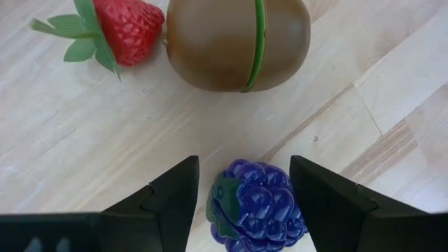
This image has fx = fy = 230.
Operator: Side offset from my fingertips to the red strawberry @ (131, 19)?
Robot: 0.048 meters left, more or less.
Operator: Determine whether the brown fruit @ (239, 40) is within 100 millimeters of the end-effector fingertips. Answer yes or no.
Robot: yes
